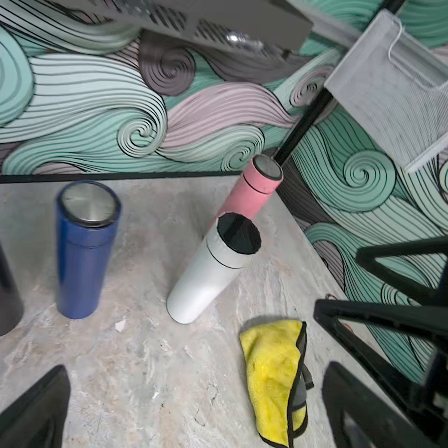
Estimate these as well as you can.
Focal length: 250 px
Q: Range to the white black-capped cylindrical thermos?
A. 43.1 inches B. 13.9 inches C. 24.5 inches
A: B.
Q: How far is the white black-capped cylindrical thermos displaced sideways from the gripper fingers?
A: right: 0.4 inches
